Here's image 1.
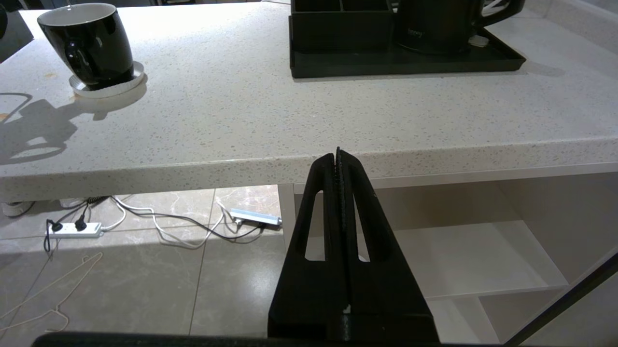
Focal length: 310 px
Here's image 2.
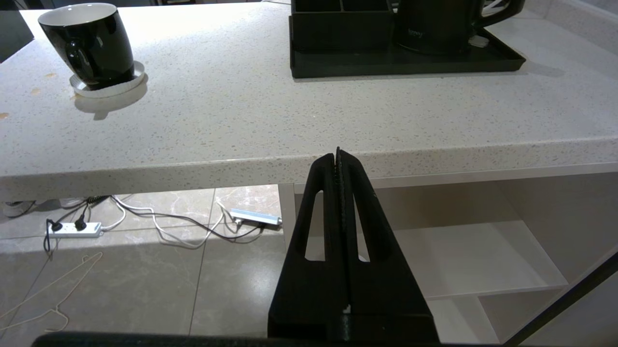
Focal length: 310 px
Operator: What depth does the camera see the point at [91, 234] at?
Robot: 138.6 cm
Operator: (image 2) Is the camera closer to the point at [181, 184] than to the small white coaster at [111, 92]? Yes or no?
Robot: yes
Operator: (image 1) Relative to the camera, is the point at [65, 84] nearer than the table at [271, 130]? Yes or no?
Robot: no
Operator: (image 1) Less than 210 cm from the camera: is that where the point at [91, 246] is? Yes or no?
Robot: yes
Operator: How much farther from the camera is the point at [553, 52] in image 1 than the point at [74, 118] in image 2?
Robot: 11.7 cm
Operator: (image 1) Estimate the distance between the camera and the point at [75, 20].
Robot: 41.8 cm
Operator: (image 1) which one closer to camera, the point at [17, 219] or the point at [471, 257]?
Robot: the point at [471, 257]
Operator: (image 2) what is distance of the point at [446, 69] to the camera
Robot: 45.5 cm
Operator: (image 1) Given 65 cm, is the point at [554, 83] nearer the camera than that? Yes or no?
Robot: yes
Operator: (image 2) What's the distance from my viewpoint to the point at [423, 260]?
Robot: 66.4 cm
